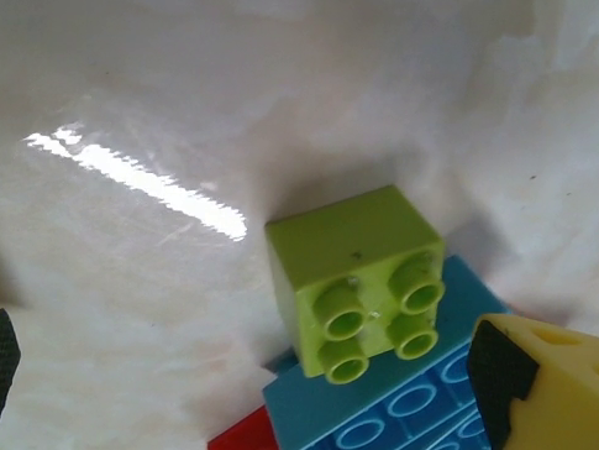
**If the photo were flipped upside down, which of the small green brick at (356, 277) or the blue brick at (405, 402) would end up nearer the bottom edge?**
the small green brick

**Is nudging the blue brick at (405, 402) to the right in the camera frame the way to close the gap between it and the gripper?**
no

**Which of the small green brick at (356, 277) or the blue brick at (405, 402) would a wiper moving upward from the image's bottom border reach sooner?**
the blue brick

**Which half of the frame is the better place to drop a tool that must not touch the blue brick at (405, 402), left or right?**
left

